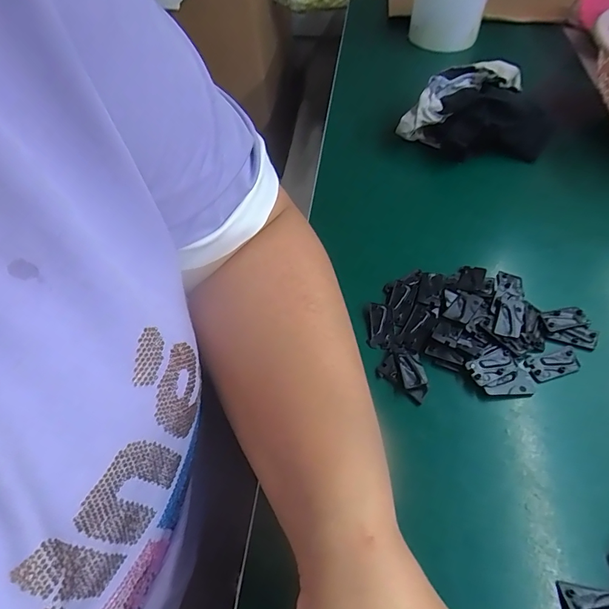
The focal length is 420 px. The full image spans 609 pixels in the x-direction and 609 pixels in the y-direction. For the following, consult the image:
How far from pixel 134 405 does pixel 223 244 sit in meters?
0.098

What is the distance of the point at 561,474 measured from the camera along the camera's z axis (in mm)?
238

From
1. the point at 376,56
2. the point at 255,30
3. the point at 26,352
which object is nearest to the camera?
the point at 26,352

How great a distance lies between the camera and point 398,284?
0.312 m

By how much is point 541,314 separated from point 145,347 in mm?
260

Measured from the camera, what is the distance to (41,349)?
0.142m

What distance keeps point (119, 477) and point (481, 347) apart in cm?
22.2

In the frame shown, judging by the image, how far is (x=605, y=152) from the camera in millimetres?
399

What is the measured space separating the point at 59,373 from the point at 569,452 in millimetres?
264

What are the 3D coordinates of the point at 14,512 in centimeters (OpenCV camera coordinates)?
(-9.3, 6.6, 13.5)

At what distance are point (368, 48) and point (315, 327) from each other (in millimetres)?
484

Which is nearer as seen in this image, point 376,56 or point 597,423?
point 597,423

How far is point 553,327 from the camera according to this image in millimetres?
287

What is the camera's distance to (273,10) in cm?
71.5

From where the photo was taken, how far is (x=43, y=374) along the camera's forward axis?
14.3 centimetres

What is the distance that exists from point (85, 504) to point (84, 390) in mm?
46

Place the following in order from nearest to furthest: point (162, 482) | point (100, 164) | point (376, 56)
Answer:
point (100, 164), point (162, 482), point (376, 56)

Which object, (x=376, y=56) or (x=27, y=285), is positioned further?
(x=376, y=56)

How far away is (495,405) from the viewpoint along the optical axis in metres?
0.262

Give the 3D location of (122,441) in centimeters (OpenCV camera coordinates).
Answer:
(-7.3, 5.6, 17.1)

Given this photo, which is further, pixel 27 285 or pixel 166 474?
pixel 166 474

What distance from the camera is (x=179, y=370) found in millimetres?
193

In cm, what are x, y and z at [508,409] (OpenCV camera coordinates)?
(12.6, 6.5, 26.0)
